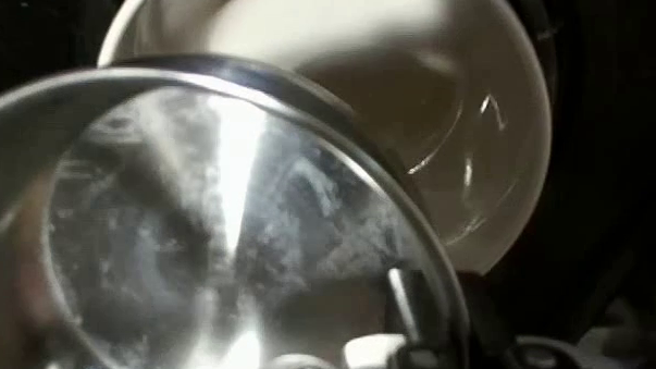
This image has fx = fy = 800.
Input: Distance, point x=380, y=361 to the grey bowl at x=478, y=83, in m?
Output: Straight-line distance, point x=380, y=361 to the grey bowl at x=478, y=83: 0.207 metres.
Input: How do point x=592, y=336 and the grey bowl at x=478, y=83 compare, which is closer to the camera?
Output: Of point x=592, y=336 and the grey bowl at x=478, y=83, the one in front from the camera's view is the grey bowl at x=478, y=83.
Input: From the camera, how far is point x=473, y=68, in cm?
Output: The distance between the lens and point x=473, y=68 is 31.7 centimetres.
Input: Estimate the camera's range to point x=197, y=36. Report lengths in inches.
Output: In this image, the depth of point x=197, y=36 is roughly 12.9 inches.
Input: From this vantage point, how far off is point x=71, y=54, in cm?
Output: Seen from the camera, point x=71, y=54 lies at a depth of 37.2 centimetres.
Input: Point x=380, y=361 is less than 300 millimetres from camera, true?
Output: Yes
